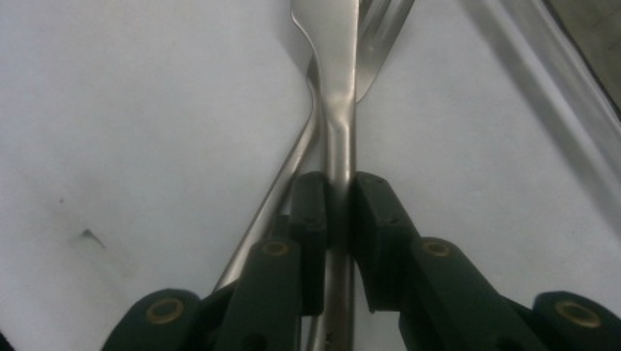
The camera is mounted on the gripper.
In terms of distance to the camera, between the spot at (x=454, y=315) and the fork at pixel (x=382, y=44) the larger belongs to the fork at pixel (x=382, y=44).
The depth at the spot at (x=437, y=174) is 4.6 in.
The vector from the spot at (x=437, y=174) to the fork at pixel (x=382, y=44) has a length of 2.0 in.
The camera's distance to the spot at (x=388, y=318) comes out to 4.5 in.
From the viewpoint of this photo, the spot at (x=459, y=182) is 4.6 in away.
